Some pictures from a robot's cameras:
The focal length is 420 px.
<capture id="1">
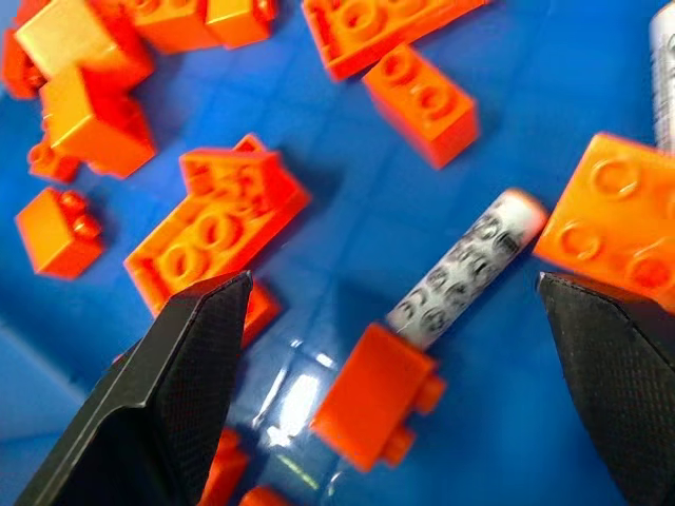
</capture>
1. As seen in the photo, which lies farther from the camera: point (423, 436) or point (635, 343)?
point (423, 436)
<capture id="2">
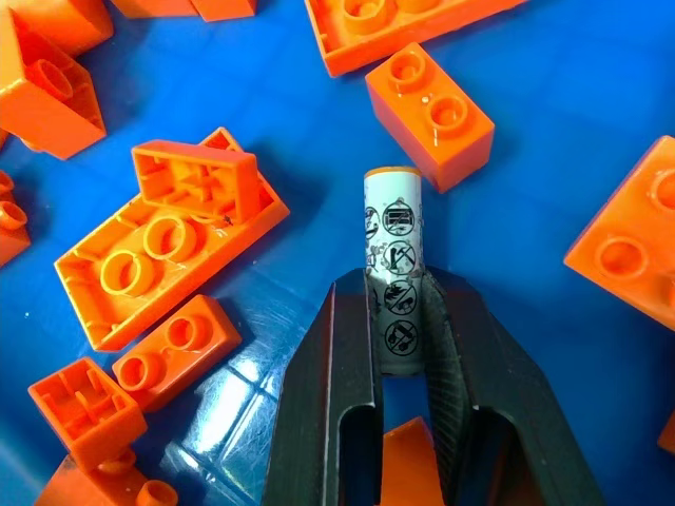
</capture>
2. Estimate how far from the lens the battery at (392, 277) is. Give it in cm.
9.2 cm
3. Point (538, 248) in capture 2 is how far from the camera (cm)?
9.7 cm
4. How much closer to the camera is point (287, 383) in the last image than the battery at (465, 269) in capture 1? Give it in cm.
4.2 cm
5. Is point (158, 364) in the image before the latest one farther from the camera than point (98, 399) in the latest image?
no
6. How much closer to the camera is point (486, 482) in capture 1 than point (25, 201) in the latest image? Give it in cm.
4.4 cm
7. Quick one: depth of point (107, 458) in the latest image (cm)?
9.8 cm
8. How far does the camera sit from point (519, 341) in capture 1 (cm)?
10.5 cm
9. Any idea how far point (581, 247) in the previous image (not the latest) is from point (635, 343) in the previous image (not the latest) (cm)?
3.4 cm
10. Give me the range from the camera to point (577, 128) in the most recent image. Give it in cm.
10.3 cm
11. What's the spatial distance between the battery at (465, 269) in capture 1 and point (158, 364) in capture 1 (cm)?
7.6 cm
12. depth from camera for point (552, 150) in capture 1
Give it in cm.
11.5 cm
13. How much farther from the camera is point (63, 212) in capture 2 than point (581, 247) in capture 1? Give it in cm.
4.2 cm
